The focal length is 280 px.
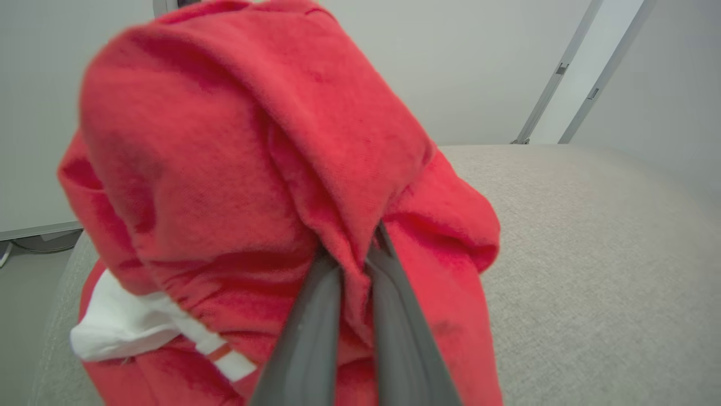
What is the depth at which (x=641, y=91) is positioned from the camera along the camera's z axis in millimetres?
675

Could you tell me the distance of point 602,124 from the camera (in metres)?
0.774

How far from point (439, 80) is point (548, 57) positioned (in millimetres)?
440

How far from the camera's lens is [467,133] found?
91.5 cm

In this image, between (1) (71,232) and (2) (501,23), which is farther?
(2) (501,23)

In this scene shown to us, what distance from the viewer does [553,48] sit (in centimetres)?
84.6

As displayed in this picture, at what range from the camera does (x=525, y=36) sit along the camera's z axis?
766mm

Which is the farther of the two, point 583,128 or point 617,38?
point 583,128

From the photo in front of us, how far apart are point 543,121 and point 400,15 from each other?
0.705 meters

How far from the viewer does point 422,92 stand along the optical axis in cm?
72.6

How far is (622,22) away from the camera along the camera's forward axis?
702mm

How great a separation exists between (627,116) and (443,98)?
49.5 centimetres

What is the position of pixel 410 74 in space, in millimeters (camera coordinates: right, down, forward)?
(130, -312, 678)

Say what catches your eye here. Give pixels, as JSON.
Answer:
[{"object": "seat", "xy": [591, 254]}]

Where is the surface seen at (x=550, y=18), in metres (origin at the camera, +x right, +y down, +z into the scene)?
(0.554, -0.527, 0.765)

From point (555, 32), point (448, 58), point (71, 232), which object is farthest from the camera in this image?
point (555, 32)

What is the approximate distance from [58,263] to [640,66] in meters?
1.437

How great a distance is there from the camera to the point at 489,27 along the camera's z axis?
698 millimetres
